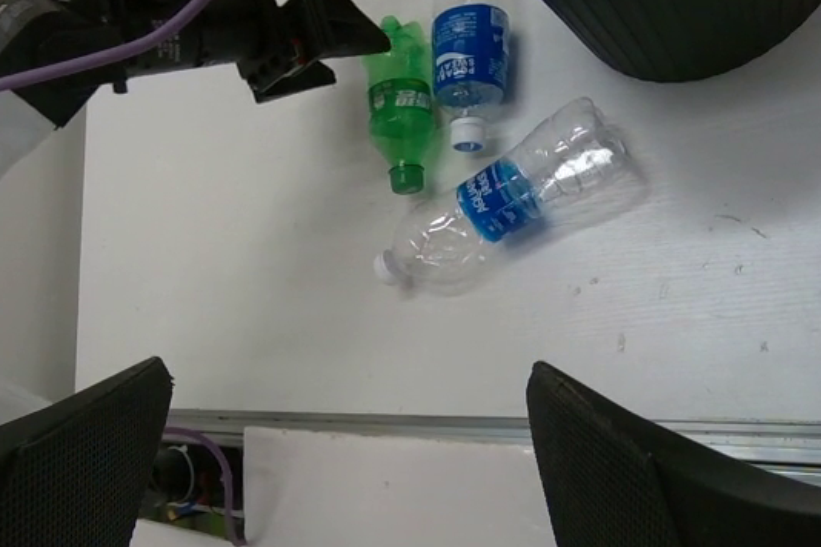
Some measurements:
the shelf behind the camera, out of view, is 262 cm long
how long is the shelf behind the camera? the shelf behind the camera is 262 cm long.
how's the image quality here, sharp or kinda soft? a bit soft and grainy
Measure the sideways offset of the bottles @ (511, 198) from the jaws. Just about 11.2 cm to the right.
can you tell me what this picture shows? a few plastic bottles lying on a white surface, with dark gripper fingers at the bottom and another black robot gripper at the top left.
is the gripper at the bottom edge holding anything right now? no, its two dark fingers are open with nothing between them.
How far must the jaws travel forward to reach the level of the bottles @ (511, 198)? Around 27.6 cm forward.
